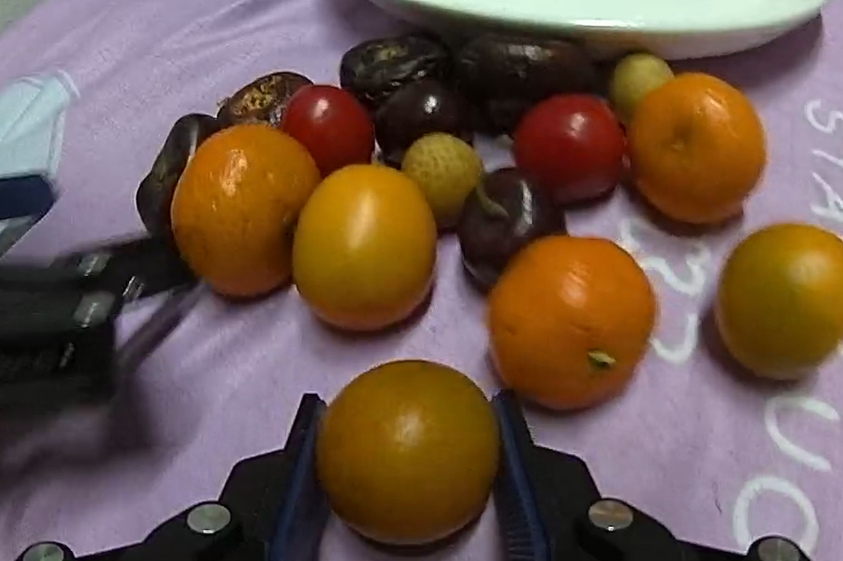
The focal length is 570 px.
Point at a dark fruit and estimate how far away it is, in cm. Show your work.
Position in the image: (509, 210)
Edges: (461, 249), (545, 189)
Size in the image = √((545 − 461)² + (249 − 189)²) = 103 px
Physical size ≈ 2.5 cm
Depth = focal length × physical size / size in the image = 570 × 2.5 / 103 = 13.8 cm
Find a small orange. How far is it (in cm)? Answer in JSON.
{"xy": [571, 310], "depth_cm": 10.7}
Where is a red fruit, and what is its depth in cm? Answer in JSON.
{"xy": [566, 143], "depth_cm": 14.6}
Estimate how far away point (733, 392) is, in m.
0.119
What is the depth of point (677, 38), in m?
0.156
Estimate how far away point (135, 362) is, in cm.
14.9
